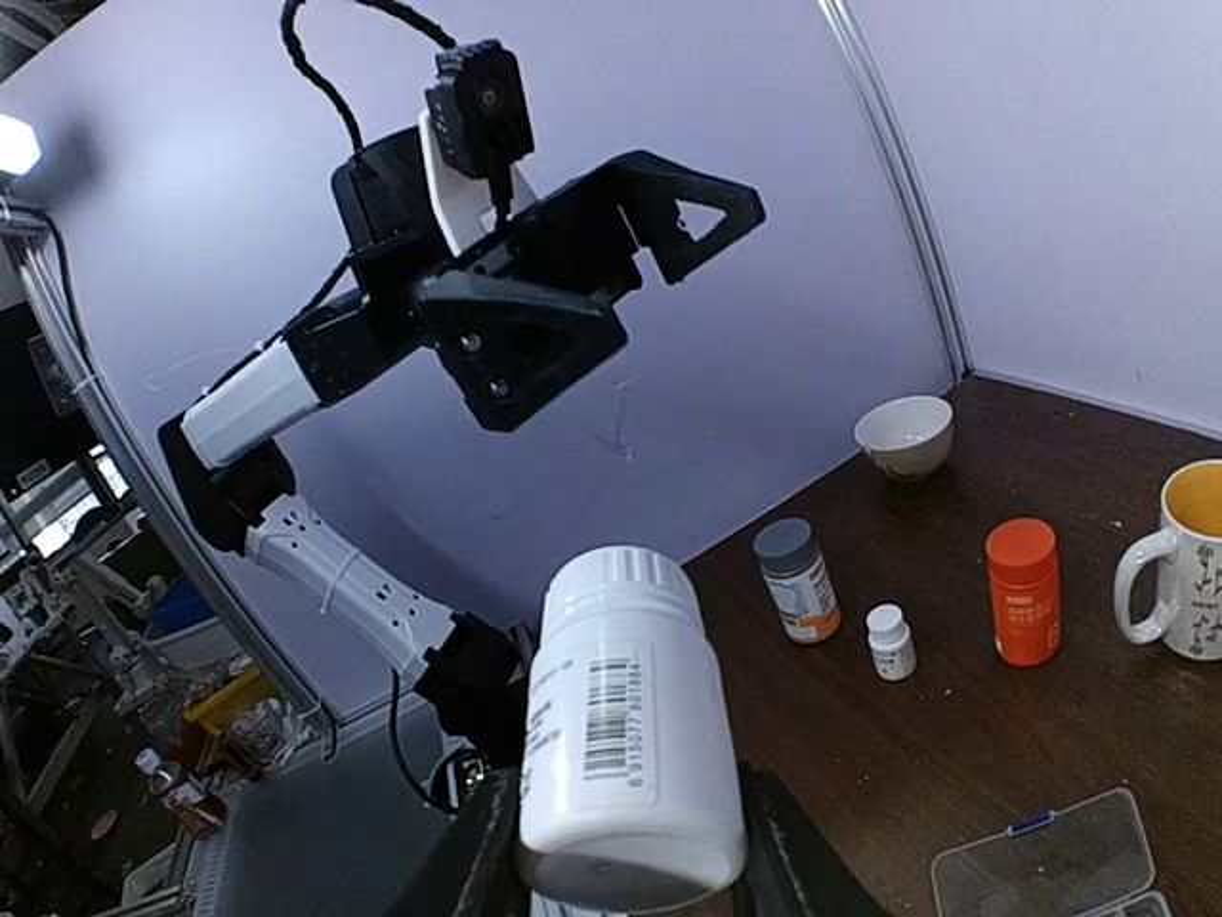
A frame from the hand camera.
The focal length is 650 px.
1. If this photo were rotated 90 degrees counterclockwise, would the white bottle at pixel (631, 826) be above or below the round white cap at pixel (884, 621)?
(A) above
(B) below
B
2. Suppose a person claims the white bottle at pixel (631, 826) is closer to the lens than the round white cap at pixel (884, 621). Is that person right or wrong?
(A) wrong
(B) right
B
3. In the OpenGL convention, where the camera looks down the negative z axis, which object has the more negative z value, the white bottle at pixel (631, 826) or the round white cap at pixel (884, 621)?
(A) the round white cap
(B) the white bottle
A
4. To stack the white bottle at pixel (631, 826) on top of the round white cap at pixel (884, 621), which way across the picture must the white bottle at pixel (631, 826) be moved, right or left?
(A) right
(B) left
A
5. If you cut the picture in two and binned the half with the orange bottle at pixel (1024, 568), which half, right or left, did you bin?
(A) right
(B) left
A
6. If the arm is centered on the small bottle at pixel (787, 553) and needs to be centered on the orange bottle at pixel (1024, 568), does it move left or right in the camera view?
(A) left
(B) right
B
